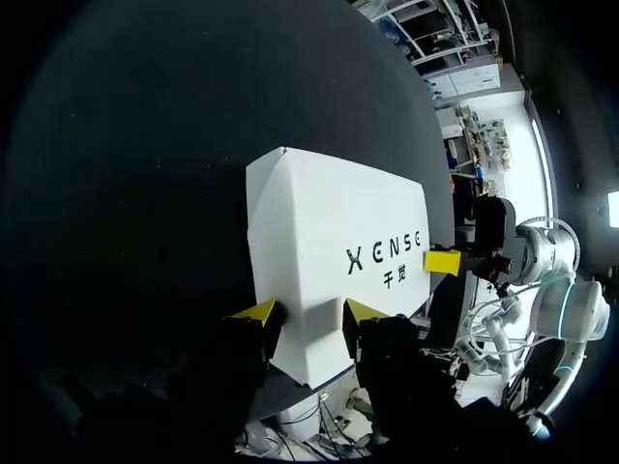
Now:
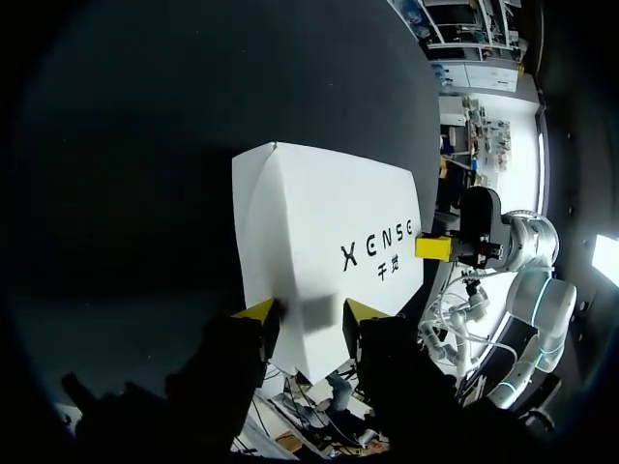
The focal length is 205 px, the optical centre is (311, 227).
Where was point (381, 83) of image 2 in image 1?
[379, 85]
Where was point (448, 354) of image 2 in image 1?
[489, 364]
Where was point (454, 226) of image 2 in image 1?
[471, 236]
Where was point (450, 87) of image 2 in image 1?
[440, 100]
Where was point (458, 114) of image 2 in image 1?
[454, 125]
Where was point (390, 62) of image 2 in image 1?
[382, 68]
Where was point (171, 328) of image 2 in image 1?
[172, 346]
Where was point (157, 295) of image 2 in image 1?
[152, 297]
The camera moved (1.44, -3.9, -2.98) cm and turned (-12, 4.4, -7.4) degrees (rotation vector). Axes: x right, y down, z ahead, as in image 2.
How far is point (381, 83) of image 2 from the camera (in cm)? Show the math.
In image 1: (379, 85)
Lens distortion: too large to triangulate
Estimated depth ~ 24.2 cm
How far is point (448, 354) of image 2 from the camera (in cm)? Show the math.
In image 1: (489, 364)
Lens distortion: too large to triangulate
Estimated depth ~ 108.9 cm
